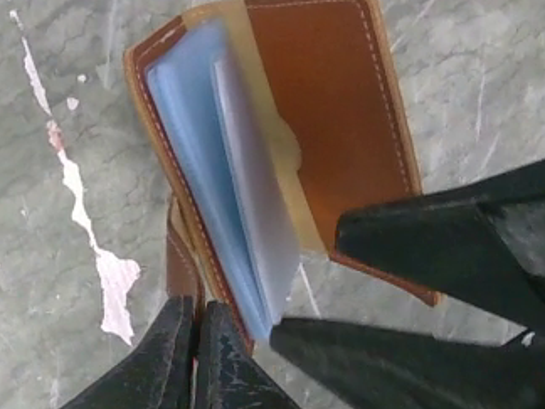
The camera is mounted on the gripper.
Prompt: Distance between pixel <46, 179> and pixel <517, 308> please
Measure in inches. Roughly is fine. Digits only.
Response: 6

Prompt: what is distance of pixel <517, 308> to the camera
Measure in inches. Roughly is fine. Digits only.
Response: 7

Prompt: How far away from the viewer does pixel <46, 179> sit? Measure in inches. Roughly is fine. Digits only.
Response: 9

